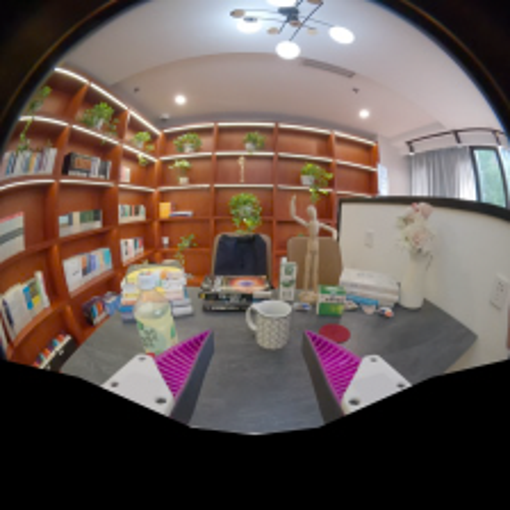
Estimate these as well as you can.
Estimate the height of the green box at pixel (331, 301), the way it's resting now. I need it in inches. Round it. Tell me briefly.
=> It stands 3 inches high.
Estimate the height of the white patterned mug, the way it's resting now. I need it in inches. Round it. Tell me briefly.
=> It stands 4 inches high.
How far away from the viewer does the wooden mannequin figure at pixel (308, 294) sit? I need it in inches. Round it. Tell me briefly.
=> The wooden mannequin figure at pixel (308, 294) sits about 27 inches away.
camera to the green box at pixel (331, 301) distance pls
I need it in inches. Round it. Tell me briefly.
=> It's about 22 inches away.
